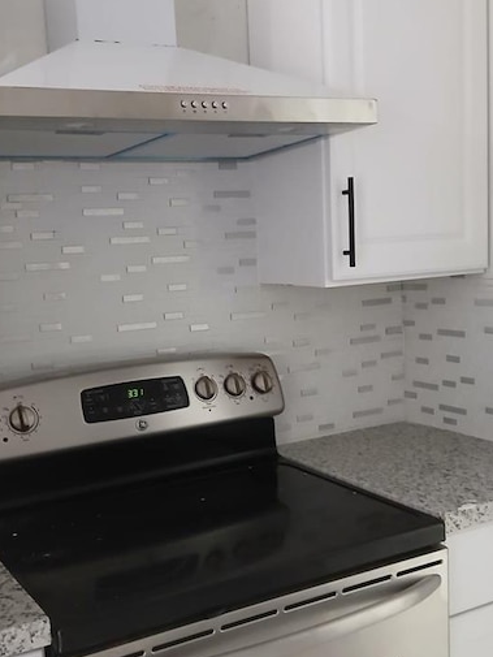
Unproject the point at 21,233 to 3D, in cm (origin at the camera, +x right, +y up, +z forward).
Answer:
(-47, 20, 175)

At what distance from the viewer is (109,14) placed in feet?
5.28

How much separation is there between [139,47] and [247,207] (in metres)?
0.54

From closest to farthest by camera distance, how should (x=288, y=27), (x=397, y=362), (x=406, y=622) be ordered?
1. (x=406, y=622)
2. (x=288, y=27)
3. (x=397, y=362)

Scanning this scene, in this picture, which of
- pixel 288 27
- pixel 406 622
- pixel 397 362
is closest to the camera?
pixel 406 622

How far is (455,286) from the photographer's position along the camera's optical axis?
2.11 meters

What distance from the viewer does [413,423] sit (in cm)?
229

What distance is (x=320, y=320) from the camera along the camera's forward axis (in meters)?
2.17

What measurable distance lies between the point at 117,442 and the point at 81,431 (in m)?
0.09

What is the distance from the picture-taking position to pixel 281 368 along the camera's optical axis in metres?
2.12

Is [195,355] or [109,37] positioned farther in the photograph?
[195,355]

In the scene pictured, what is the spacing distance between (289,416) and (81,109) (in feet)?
3.45

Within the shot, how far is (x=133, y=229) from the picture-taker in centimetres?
189

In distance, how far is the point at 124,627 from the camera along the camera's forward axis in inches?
48.3

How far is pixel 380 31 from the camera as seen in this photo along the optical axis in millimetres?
1804

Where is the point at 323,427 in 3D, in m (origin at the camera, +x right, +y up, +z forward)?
(0.20, -0.26, 2.19)

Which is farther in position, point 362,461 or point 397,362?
point 397,362

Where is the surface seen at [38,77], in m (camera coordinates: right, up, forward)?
(-0.33, 0.40, 1.34)

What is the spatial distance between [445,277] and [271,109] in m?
0.82

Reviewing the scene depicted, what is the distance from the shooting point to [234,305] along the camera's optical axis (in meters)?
2.04

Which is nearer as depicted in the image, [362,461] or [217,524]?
[217,524]

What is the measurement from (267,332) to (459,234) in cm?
51

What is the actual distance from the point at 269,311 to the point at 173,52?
2.32 feet
